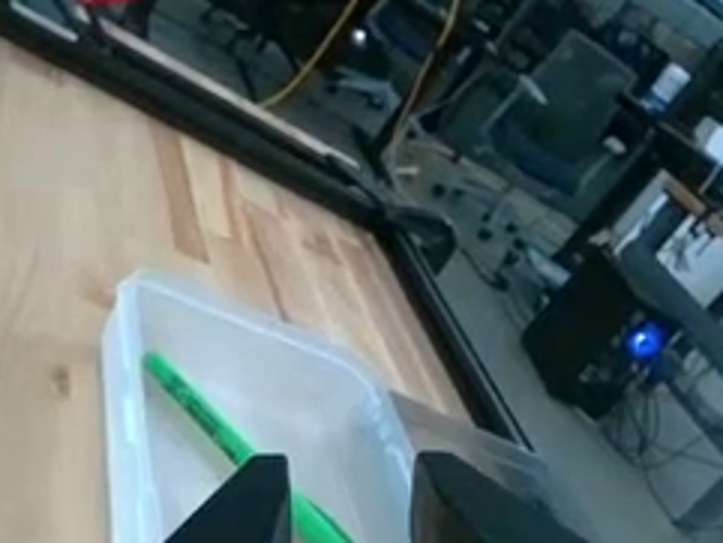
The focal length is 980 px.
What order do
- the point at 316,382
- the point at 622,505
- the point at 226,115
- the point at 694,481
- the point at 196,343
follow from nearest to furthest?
1. the point at 196,343
2. the point at 316,382
3. the point at 226,115
4. the point at 622,505
5. the point at 694,481

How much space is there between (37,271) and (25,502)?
6.01 inches

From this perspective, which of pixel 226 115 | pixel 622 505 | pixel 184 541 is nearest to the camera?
pixel 184 541

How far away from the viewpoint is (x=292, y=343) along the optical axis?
429 millimetres

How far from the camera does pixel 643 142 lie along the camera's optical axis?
3.81m

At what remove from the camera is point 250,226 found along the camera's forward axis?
2.130 feet

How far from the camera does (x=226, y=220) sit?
0.63m

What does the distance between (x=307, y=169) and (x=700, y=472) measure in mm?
3032

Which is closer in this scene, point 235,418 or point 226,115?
point 235,418

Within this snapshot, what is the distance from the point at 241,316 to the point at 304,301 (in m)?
0.18

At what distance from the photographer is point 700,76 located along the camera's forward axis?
3.88m

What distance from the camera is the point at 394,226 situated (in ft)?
2.62

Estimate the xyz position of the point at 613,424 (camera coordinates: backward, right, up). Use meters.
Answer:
(-3.541, 0.887, -0.550)

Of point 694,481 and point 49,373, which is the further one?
point 694,481

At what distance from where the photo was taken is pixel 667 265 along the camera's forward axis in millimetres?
3618

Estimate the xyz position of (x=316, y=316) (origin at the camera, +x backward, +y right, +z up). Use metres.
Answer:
(-0.594, -0.029, -0.028)

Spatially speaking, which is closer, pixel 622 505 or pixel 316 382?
pixel 316 382

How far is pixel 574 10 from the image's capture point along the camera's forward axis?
4.30 meters

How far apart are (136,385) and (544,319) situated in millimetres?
3382

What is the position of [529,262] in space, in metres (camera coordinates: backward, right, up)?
(-4.067, 0.670, 0.028)

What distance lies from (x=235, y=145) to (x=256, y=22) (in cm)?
355.8

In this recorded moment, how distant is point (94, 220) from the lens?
0.51 meters

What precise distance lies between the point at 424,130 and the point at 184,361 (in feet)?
12.68
